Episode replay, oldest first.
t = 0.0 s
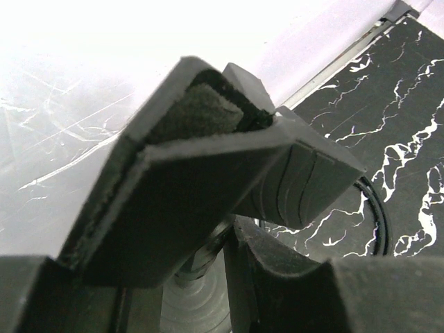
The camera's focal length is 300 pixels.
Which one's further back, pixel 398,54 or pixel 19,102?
pixel 398,54
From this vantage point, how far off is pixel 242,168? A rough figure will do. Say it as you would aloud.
fifty-four millimetres
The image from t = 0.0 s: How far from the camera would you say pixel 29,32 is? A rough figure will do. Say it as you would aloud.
eighty-five millimetres
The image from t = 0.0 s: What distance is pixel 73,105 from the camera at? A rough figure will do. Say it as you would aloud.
one hundred nineteen millimetres
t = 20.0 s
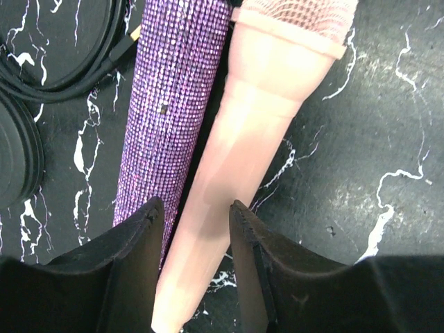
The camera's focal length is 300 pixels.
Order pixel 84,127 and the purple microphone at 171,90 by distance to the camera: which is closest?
the purple microphone at 171,90
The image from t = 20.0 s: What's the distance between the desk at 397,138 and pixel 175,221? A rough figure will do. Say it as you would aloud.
one hundred thirty-three millimetres
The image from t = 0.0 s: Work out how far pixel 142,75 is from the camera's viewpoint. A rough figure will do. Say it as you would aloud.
one hundred thirty-eight millimetres
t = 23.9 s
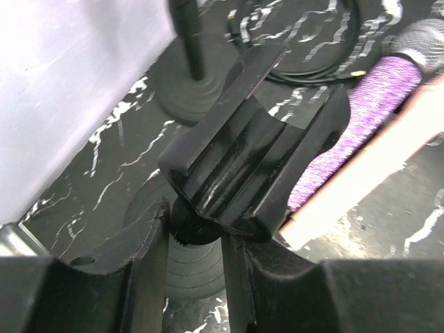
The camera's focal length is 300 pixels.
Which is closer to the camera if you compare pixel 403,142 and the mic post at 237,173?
the mic post at 237,173
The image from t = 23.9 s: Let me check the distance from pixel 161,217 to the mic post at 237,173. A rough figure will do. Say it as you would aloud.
thirty-six millimetres
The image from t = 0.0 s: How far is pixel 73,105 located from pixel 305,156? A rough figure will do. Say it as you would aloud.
ninety-four millimetres
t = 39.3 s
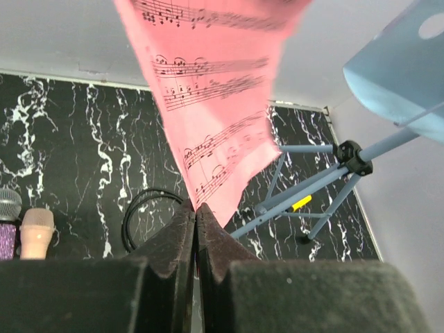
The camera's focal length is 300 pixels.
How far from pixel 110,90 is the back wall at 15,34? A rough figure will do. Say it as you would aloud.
one hundred ninety-eight millimetres
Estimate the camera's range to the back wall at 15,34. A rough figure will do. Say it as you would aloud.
five hundred nine millimetres
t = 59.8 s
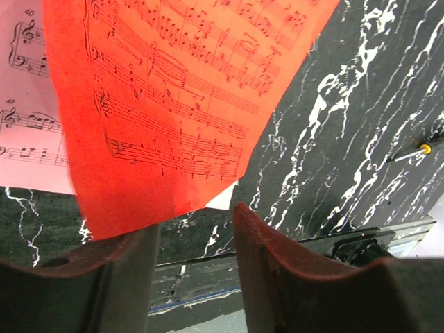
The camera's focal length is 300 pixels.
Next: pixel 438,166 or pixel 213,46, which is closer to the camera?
pixel 213,46
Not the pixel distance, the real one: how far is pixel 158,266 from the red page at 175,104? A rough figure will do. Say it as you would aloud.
one hundred seventy-two millimetres
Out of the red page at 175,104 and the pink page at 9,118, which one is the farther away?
the red page
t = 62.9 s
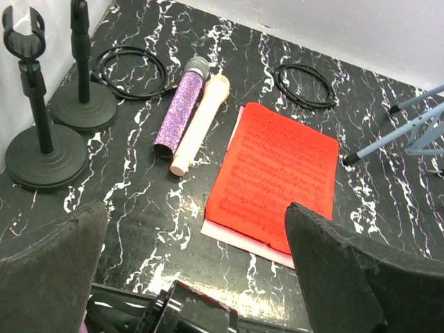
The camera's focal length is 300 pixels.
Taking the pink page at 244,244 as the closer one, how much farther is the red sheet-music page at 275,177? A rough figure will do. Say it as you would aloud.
ninety-three millimetres
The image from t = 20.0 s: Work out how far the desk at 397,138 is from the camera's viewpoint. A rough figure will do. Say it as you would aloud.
one hundred fifty-five millimetres
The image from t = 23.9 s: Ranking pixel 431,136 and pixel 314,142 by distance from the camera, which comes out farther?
pixel 431,136
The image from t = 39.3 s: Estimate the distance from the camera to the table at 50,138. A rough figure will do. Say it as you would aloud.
five hundred forty-one millimetres
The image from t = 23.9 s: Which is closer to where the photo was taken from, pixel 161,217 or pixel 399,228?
pixel 161,217
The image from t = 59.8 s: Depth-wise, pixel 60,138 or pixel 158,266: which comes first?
pixel 60,138
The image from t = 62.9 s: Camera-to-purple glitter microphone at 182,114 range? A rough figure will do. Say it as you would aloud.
five hundred thirteen millimetres
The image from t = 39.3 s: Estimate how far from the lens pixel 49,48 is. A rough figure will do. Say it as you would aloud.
five hundred fifty-five millimetres
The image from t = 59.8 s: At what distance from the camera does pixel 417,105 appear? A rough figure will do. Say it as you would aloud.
four hundred millimetres
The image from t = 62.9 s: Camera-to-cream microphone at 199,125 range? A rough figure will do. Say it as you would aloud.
five hundred eighteen millimetres
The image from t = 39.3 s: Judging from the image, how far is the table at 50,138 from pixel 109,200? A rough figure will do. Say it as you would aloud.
one hundred sixty-one millimetres
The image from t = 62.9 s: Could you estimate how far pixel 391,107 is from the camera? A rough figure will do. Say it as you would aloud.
seven hundred ninety millimetres
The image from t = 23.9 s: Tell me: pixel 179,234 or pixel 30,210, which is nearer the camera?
pixel 179,234
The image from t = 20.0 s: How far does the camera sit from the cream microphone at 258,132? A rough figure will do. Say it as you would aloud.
one hundred thirty-eight millimetres
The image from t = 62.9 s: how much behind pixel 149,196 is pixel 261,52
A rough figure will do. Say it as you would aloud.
three hundred six millimetres
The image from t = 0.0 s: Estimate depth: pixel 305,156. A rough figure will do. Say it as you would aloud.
seventy-nine millimetres
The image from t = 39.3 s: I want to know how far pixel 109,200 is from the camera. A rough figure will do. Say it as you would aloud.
five hundred forty-nine millimetres
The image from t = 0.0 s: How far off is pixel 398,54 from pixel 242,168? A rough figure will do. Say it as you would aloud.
four hundred thirty-two millimetres
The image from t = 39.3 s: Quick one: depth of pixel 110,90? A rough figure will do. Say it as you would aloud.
six hundred forty-eight millimetres
